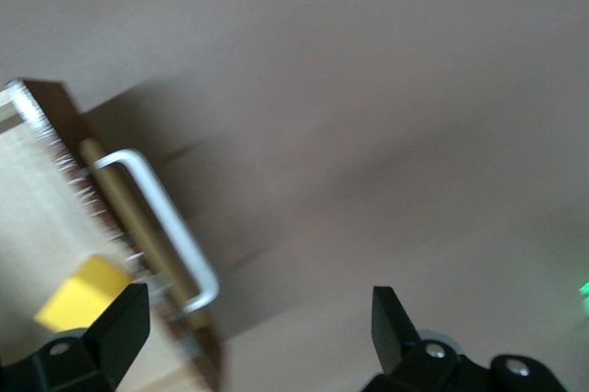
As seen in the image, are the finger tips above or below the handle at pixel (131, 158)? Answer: Below.
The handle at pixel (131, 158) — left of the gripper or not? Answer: Yes.
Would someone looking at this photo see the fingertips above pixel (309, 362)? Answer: Yes.
